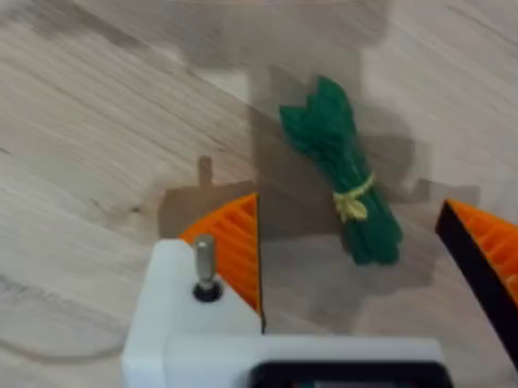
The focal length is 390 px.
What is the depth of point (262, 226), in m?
0.215
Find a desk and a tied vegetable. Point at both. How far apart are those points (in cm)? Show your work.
Desk: pixel (46, 162), depth: about 19.3 cm
Tied vegetable: pixel (343, 183), depth: about 19.3 cm
Offset across the image: about 14.6 cm
Depth offset = 19.3 - 19.3 = 0.0 cm
Straight-line distance = sqrt(offset across the image^2 + depth offset^2) = sqrt(14.6^2 + 0.0^2) = 14.6 cm
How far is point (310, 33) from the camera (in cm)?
19.1
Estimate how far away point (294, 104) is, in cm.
20.0
